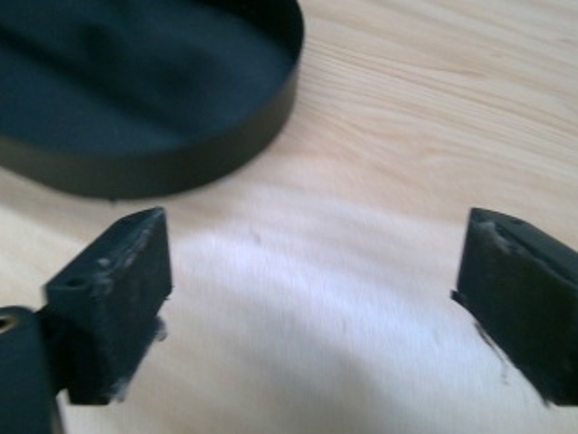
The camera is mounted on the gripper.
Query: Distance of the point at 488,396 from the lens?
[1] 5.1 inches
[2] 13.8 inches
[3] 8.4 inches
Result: 1
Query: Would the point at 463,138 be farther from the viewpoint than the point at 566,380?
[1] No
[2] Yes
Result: 2
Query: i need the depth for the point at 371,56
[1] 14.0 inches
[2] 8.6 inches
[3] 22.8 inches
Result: 2
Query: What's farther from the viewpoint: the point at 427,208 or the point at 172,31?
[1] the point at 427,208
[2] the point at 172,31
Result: 2
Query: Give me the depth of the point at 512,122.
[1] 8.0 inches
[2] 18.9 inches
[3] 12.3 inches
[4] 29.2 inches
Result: 1
